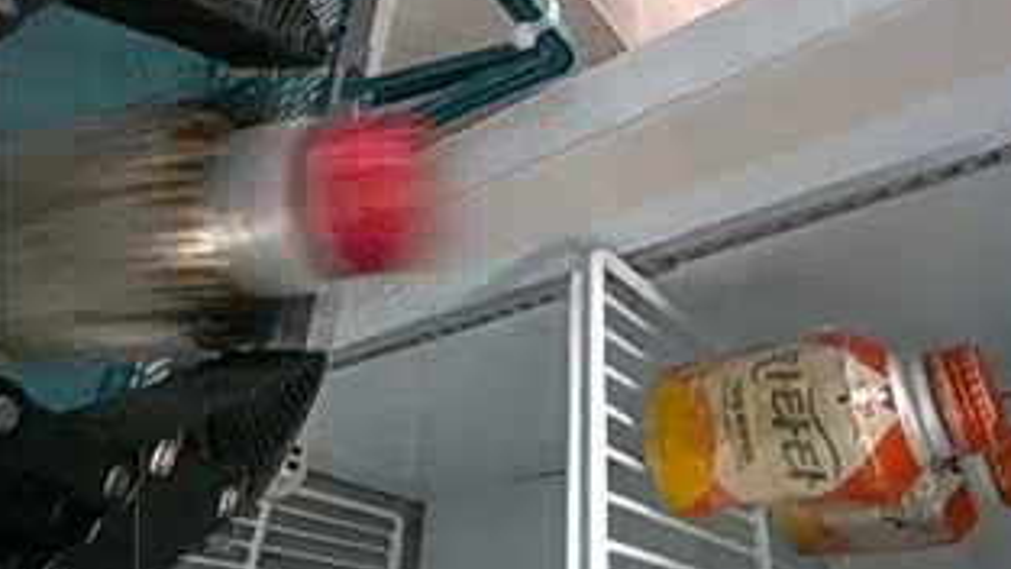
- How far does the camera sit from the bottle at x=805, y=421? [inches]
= 10.0
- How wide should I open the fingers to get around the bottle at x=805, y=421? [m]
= 0.059
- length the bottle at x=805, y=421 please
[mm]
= 129
